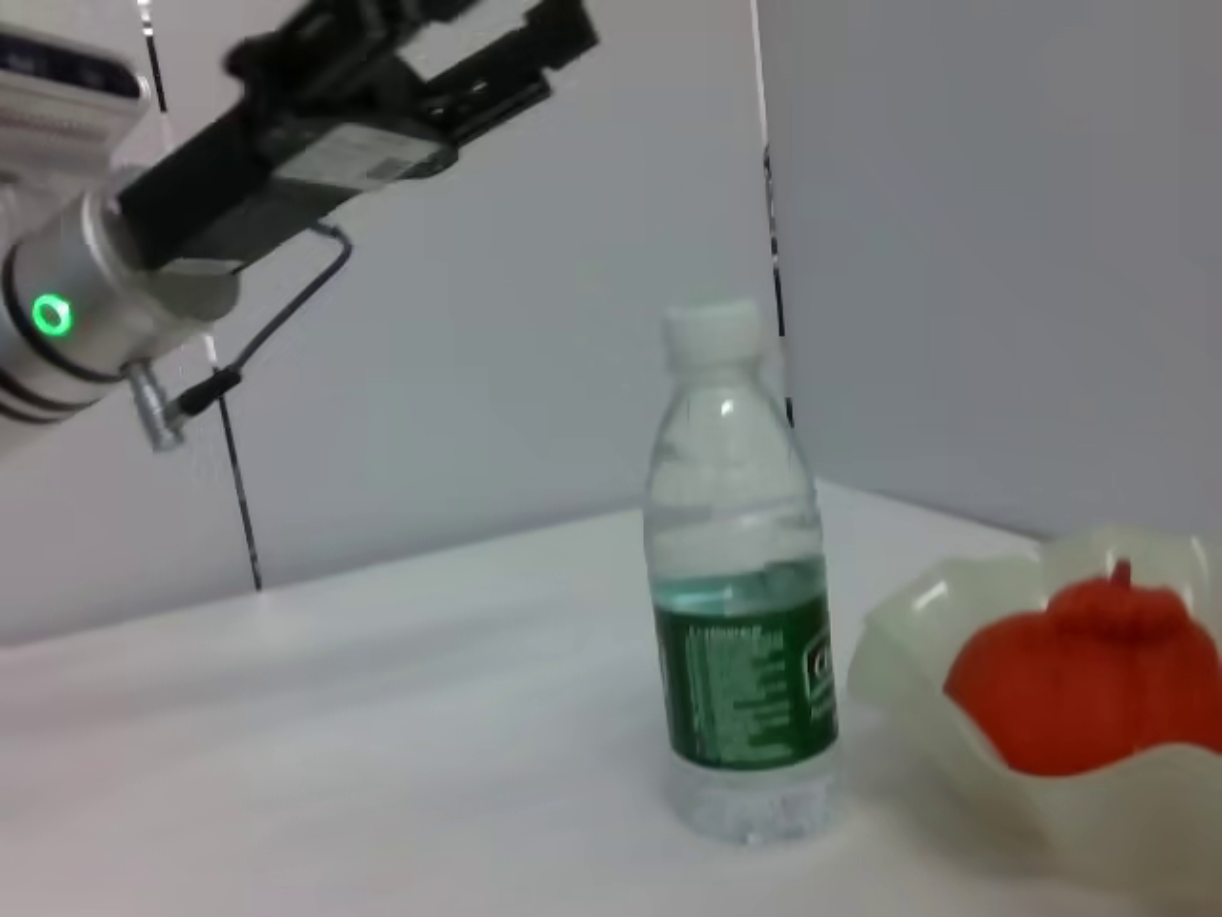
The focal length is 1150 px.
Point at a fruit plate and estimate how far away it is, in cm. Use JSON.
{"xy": [1135, 822], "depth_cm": 31.8}
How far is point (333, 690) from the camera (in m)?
0.57
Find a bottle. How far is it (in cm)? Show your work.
Location: (732, 514)
Endpoints: (713, 306), (760, 843)
Size in the image = sqrt((760 - 713)**2 + (843 - 306)**2) = 539 px
True size ~ 17.7 cm
Distance = focal length * true size / size in the image = 1150 * 17.7 / 539 = 37.8 cm
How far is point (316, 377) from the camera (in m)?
0.75
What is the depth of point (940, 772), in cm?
42.3
